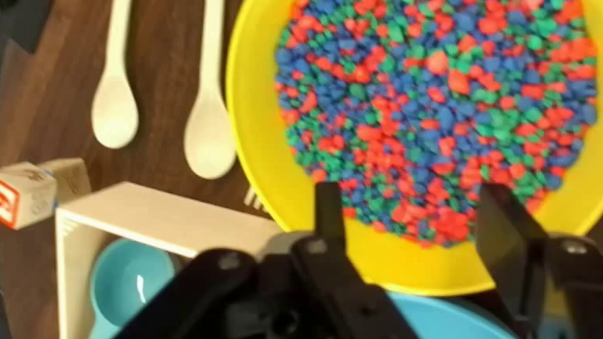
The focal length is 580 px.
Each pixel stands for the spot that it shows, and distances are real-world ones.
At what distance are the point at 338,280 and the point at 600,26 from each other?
0.559ft

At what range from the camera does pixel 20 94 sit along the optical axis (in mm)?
436

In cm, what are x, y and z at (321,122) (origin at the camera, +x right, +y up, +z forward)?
(1.0, 2.4, 29.6)

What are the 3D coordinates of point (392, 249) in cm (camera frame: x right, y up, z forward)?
(4.4, -3.9, 28.3)

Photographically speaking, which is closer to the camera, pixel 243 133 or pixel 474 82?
pixel 474 82

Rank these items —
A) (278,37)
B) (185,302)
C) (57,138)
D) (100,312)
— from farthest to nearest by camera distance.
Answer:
(57,138) > (100,312) > (278,37) > (185,302)

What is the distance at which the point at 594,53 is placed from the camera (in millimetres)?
229

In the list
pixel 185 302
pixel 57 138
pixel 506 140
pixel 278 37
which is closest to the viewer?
pixel 185 302

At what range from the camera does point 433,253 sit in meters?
0.276

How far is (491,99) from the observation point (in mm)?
246

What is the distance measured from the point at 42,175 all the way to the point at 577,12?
1.098 ft

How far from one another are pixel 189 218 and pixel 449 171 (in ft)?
0.553

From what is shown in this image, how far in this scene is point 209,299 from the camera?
10.6 cm

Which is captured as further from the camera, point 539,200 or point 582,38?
point 539,200

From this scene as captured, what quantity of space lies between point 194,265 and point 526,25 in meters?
0.185

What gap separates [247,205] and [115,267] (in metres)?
0.102

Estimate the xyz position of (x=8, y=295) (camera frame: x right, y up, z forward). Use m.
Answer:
(-0.256, -0.110, 0.506)

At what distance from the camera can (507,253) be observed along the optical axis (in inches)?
5.61

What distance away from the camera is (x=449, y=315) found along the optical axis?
1.044ft

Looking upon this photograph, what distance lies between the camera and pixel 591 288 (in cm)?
10.4

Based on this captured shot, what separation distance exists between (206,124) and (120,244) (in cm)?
10.2

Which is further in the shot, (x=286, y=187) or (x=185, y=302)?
(x=286, y=187)

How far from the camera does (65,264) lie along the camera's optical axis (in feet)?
1.214
